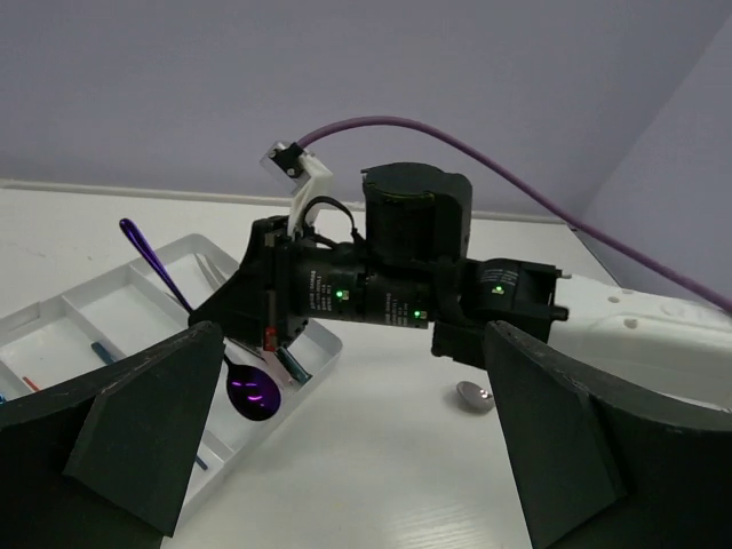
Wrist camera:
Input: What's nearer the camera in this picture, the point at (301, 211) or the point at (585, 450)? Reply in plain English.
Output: The nearer to the camera, of the point at (301, 211) and the point at (585, 450), is the point at (585, 450).
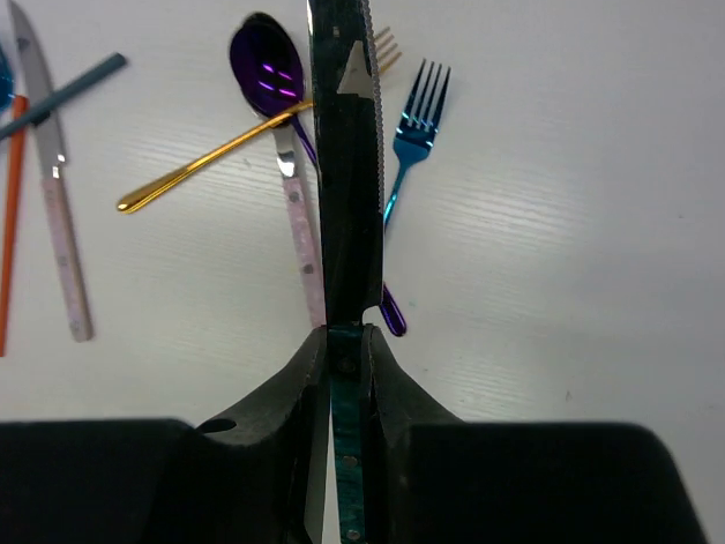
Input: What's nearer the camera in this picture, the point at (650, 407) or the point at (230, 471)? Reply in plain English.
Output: The nearer to the camera, of the point at (650, 407) and the point at (230, 471), is the point at (230, 471).
